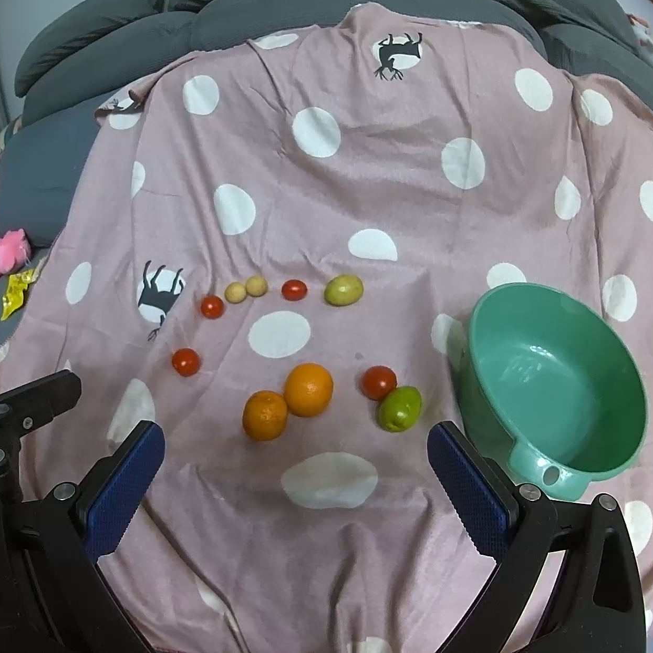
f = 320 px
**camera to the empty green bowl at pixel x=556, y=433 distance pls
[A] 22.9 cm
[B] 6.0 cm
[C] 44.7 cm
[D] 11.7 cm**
A

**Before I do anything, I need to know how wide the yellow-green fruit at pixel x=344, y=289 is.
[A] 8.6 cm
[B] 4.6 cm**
B

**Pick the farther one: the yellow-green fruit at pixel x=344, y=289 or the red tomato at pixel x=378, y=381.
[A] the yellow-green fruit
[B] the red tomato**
A

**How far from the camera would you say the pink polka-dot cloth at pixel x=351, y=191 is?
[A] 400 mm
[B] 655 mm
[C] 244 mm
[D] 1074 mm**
A

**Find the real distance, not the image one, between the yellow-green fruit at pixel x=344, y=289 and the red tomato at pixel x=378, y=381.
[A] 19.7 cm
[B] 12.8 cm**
B

